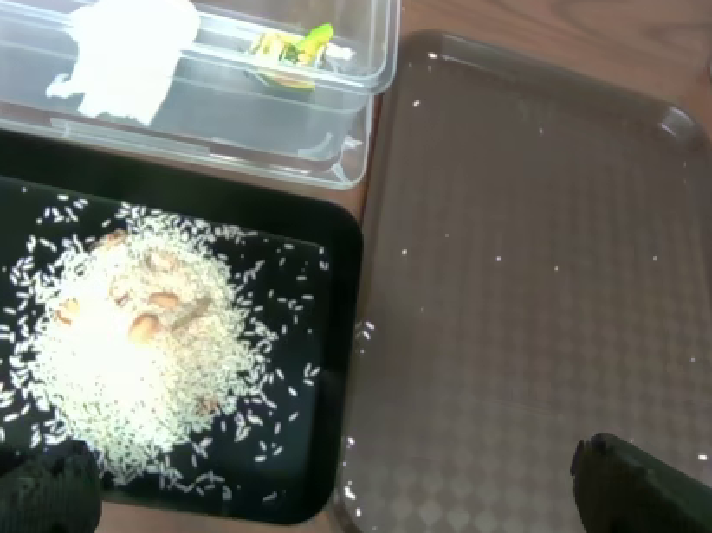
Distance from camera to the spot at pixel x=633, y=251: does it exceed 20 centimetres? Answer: yep
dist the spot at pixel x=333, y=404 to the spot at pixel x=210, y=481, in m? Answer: Somewhere around 0.079 metres.
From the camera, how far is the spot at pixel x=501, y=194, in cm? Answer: Estimated at 43.7 centimetres.
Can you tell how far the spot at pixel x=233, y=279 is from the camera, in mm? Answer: It's 353 millimetres away.
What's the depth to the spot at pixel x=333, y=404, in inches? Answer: Around 12.4 inches.
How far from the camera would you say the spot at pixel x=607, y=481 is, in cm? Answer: I'd estimate 8.8 centimetres.
